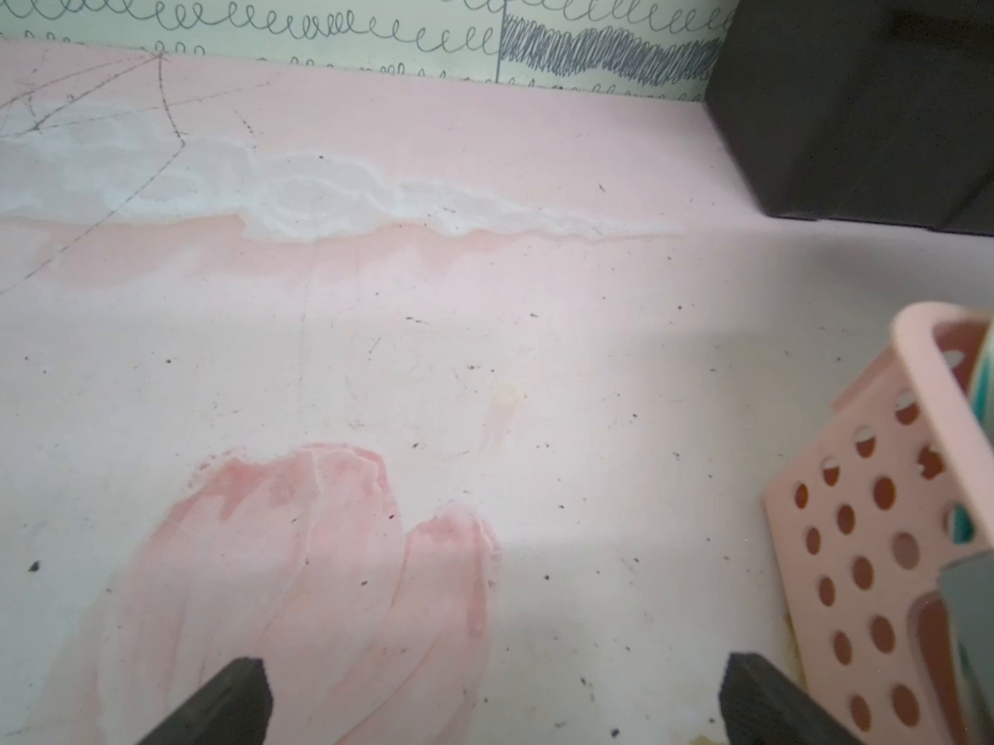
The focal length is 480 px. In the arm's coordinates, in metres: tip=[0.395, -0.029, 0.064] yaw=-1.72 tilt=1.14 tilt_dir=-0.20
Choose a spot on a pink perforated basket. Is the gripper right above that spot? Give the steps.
Pink perforated basket: pixel (864, 501)
Spot straight below the gripper: (481, 719)
Gap right in the picture ≈ 0.092 m
Gap up in the picture ≈ 0.039 m
Picture right, in the arm's axes = (cos(yaw), sin(yaw)) = (cos(-1.72), sin(-1.72)) = (-0.149, -0.989)
Picture up, in the arm's axes = (-sin(yaw), cos(yaw)) = (0.989, -0.149)
Move = gap right * picture right + gap up * picture up = 0.092 * (-0.149, -0.989) + 0.039 * (0.989, -0.149) = (0.025, -0.097) m
Goal = tip + move = (0.395, -0.029) + (0.025, -0.097) = (0.420, -0.126) m
Length of the move = sqrt(0.025^2 + (-0.097)^2) = 0.100 m
Lined up (within 0.02 m)? 0.100 >= 0.02, so no
